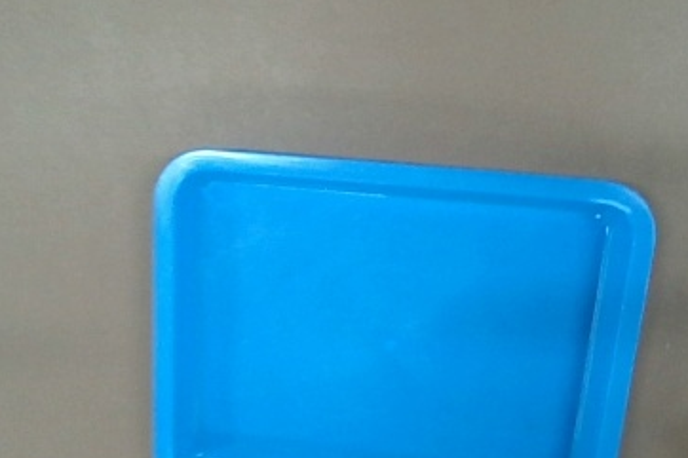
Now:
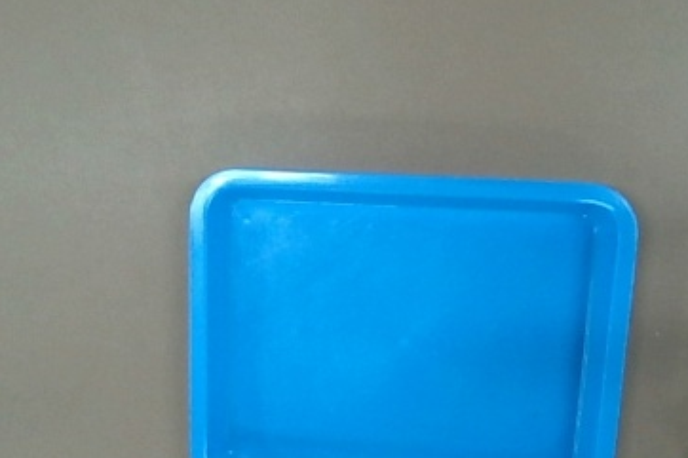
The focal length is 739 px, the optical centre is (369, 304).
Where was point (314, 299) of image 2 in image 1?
[293, 294]
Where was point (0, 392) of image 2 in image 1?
out of view
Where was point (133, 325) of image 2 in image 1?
[93, 315]
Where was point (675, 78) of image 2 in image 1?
out of view
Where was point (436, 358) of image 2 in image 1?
[425, 362]
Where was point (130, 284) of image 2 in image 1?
[89, 269]
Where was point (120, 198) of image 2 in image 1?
[78, 174]
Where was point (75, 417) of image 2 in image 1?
[29, 410]
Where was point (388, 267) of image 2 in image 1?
[376, 261]
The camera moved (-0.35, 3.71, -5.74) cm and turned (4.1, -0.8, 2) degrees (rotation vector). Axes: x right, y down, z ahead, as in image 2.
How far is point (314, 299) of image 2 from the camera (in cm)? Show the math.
In image 1: (293, 294)
Lens distortion: small
Without the rotation = (293, 294) rotated by (-4.1, 0.8, -2) degrees = (304, 349)
Disparity in y = 349 − 299 = 50 px
Pixels from centre = 349 − 304 = 45 px
Depth = (focal length × move down − pixels from centre × move ahead) ÷ disparity = (739 × 3.71 − 45 × (-5.74)) ÷ 50 = (2741.69 − (-258.3)) ÷ 50 = 2999.99 ÷ 50 = 60.0 cm
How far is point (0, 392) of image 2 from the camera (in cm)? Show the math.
In image 1: out of view, so can't triangulate
Estimated depth ≈ 62.7 cm
